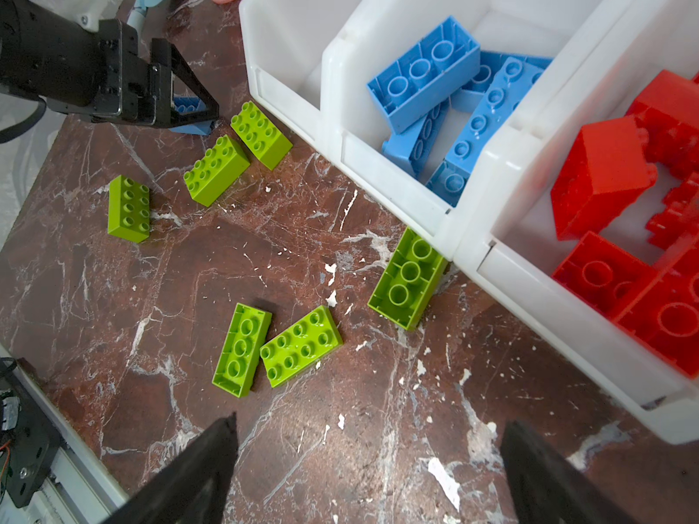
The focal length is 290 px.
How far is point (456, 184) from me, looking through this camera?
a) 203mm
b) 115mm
a)
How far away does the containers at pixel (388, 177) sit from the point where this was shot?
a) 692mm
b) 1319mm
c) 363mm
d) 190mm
d)
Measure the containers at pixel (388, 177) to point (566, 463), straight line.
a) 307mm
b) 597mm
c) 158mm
c)
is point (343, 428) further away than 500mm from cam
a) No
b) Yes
a)
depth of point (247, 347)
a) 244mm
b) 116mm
a)
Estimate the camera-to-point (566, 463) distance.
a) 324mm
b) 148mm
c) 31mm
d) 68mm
d)
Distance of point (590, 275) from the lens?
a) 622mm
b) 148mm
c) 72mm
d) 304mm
b)
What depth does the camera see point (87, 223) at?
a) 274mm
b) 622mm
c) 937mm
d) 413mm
d)
